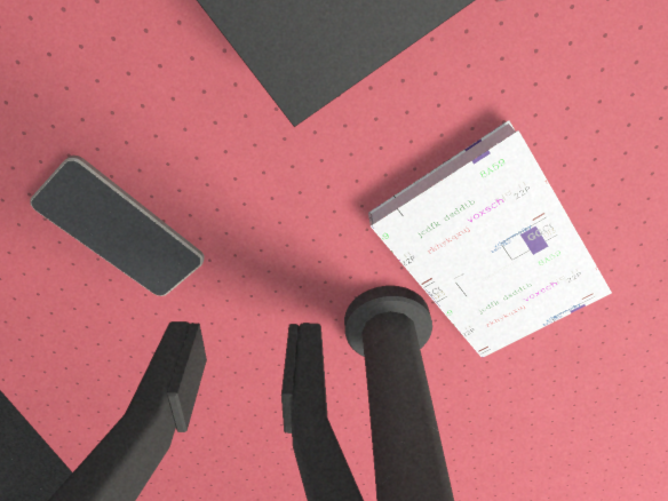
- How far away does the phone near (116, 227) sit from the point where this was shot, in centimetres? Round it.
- Looks like 45 cm.
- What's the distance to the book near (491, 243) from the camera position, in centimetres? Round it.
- The book near (491, 243) sits about 45 cm away.
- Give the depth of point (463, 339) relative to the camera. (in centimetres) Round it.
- Somewhere near 55 cm.
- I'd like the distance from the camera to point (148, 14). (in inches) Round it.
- About 14 in.
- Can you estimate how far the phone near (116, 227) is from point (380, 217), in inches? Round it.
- The distance is about 9 in.
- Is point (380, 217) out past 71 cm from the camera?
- no
